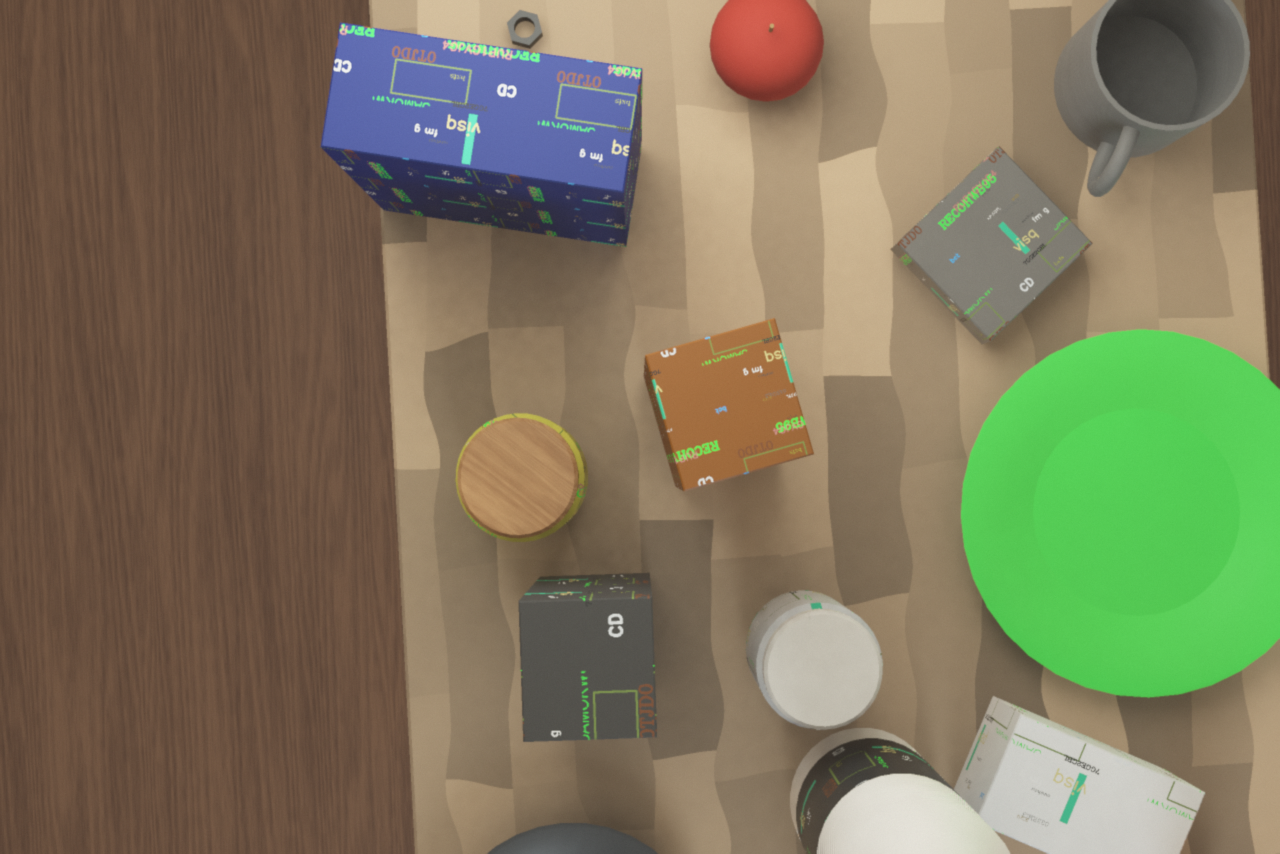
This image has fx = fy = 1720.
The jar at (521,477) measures 0.071m across.
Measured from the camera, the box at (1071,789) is 0.962m away.
